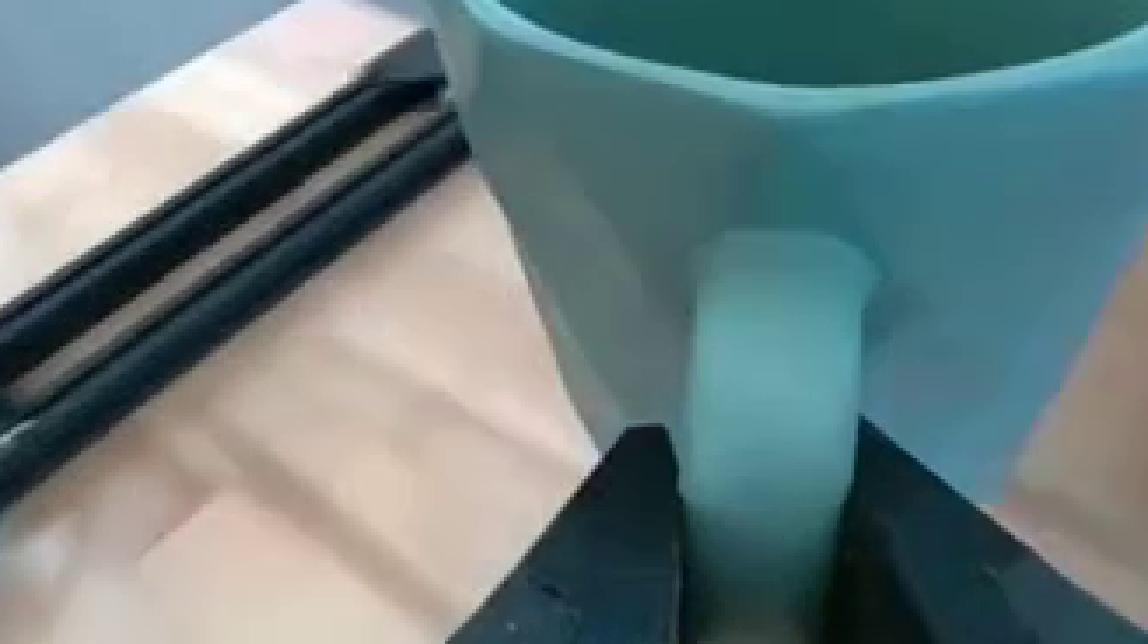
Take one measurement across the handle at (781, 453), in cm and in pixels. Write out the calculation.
Actual span ≈ 1.3 cm
Endpoints: (681, 441), (851, 462)
Span in the image = √((851 − 681)² + (462 − 441)²) = 171 px
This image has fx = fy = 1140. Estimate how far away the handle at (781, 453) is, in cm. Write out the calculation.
Distance = focal length × actual span / span in the image = 1140 × 1.3 / 171 = 8.7 cm
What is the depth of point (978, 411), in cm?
12.3
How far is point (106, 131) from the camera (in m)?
0.573
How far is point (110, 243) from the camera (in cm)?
47.6
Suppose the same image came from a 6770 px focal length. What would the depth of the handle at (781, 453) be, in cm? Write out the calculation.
Distance = focal length × actual span / span in the image = 6770 × 1.3 / 171 = 51.5 cm
